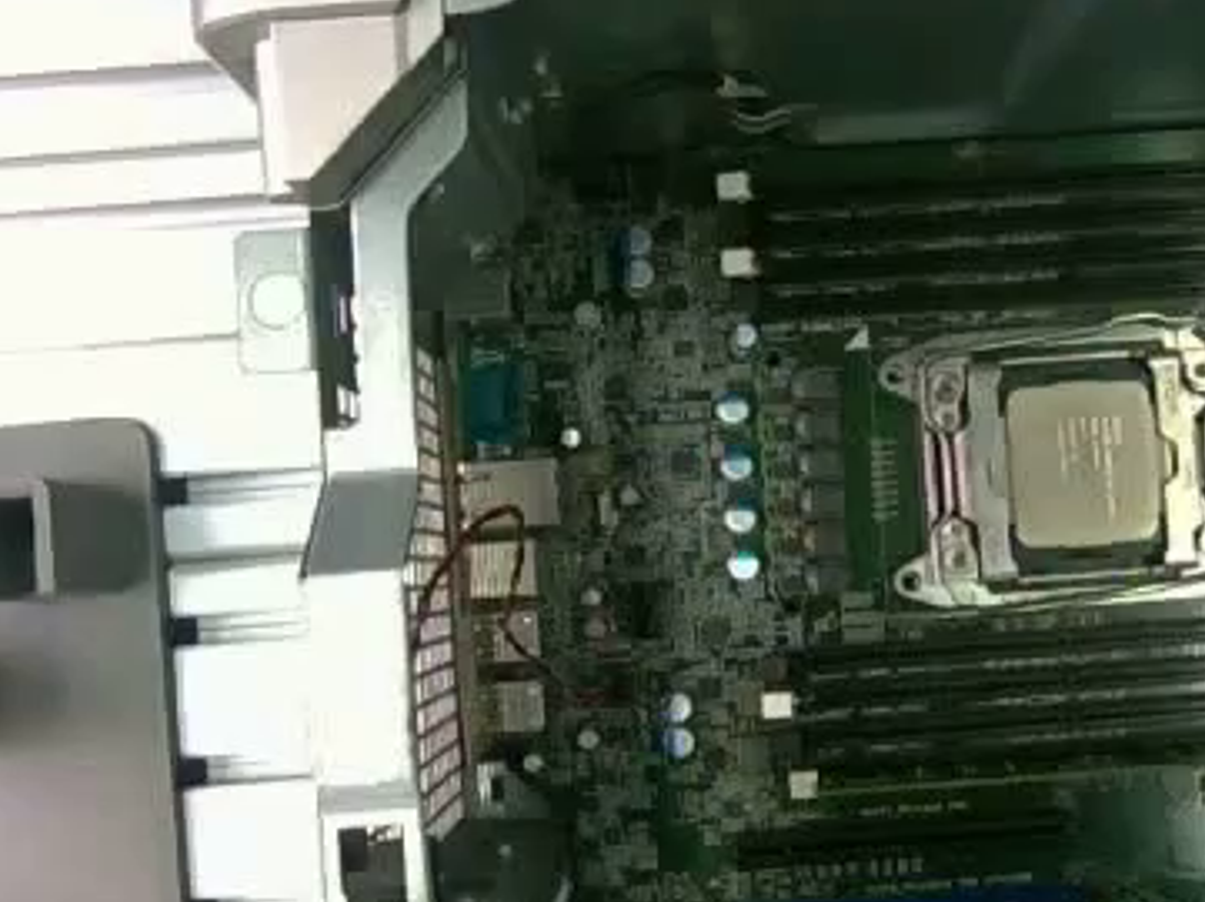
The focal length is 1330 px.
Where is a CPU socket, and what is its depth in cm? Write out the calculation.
Pixel: (1076, 445)
Opposite edges: (1067, 328), (1084, 598)
Apparent span = √((1084 - 1067)² + (598 - 328)²) = 271 px
Real span ≈ 7.3 cm
Distance from the camera = focal length · real span / apparent span = 1330 · 7.3 / 271 = 35.8 cm
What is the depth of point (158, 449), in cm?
37.4
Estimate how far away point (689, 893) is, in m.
0.353
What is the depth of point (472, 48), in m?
0.229
